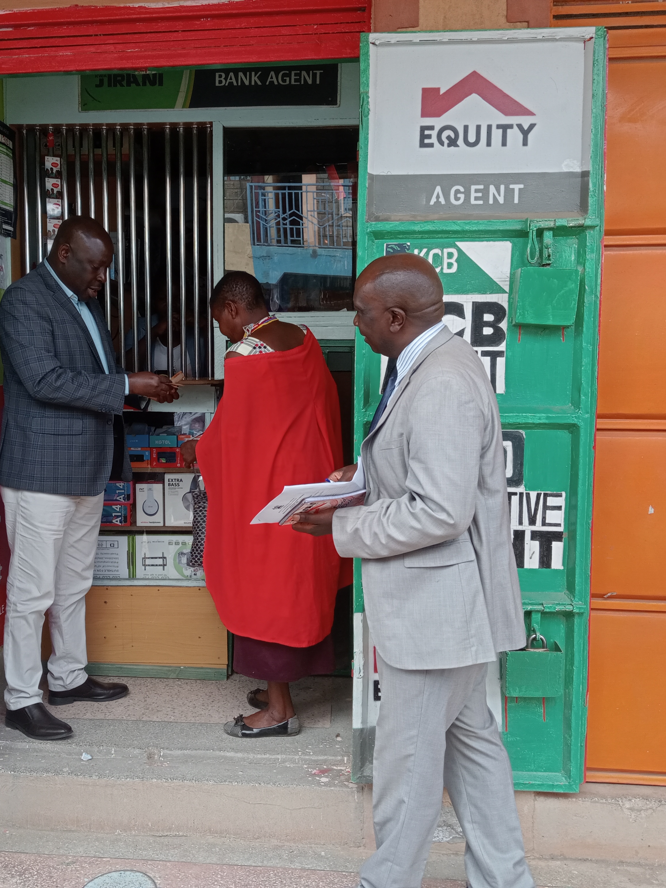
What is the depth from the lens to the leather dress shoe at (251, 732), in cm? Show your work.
Opposite edges: (223, 726), (301, 727)
Physical size parallel to the image plane ~ 26.5 cm
Size in pixels = sqrt((301 - 223)**2 + (727 - 726)**2) = 78 px
Focal length ~ 950 px
Depth = focal length * physical size / size in pixels = 950 * 26.5 / 78 = 322.8 cm
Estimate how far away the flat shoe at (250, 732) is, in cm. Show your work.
Opposite edges: (223, 726), (301, 726)
Physical size parallel to the image plane ~ 26.6 cm
Size in pixels = 301 - 223 = 78 px
Depth = focal length * physical size / size in pixels = 950 * 26.6 / 78 = 324.0 cm
